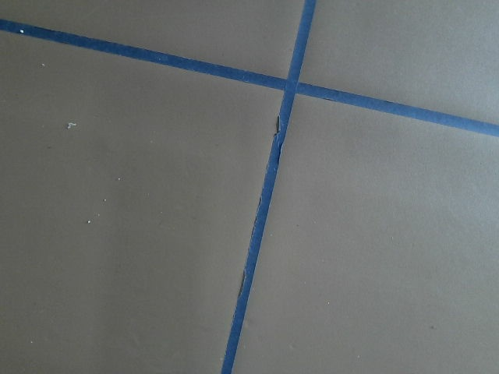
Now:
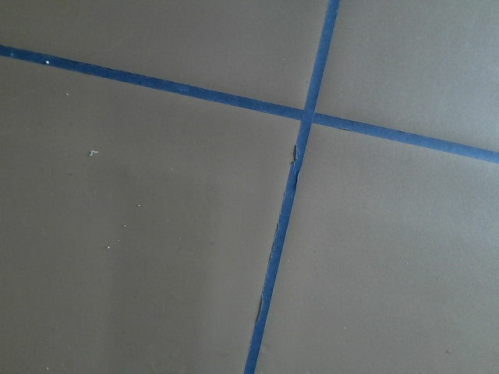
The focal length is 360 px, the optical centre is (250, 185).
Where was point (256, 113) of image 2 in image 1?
[238, 83]
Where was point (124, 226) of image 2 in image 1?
[104, 200]
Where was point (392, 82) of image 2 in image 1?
[379, 50]
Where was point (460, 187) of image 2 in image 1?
[448, 159]
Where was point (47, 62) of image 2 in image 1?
[21, 31]
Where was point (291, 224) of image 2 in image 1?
[274, 198]
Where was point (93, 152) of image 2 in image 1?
[71, 124]
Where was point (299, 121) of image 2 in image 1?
[282, 92]
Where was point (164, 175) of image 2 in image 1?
[144, 148]
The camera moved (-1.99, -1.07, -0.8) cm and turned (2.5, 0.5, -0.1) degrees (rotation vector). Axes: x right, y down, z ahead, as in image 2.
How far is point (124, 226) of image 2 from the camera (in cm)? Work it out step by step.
In image 1: (104, 200)
Lens distortion: small
Without the rotation = (104, 200) rotated by (-2.5, -0.5, 0.1) degrees = (100, 216)
Shift in x = 100 - 124 = -24 px
Pixels from centre = 100 - 250 = -150 px
Depth = (focal length * move right - pixels from centre * move ahead) / shift = (360 * (-1.99) - (-150) * (-0.8)) / (-24) = (-716.4 - 120) / (-24) = -836.4 / (-24) = 34.9 cm
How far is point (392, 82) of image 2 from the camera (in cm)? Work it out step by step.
In image 1: (379, 50)
Lens distortion: small
Without the rotation = (379, 50) rotated by (-2.5, -0.5, 0.1) degrees = (374, 68)
Shift in x = 374 - 392 = -18 px
Pixels from centre = 374 - 250 = 124 px
Depth = (focal length * move right - pixels from centre * move ahead) / shift = (360 * (-1.99) - 124 * (-0.8)) / (-18) = (-716.4 - (-99.2)) / (-18) = -617.2 / (-18) = 34.3 cm
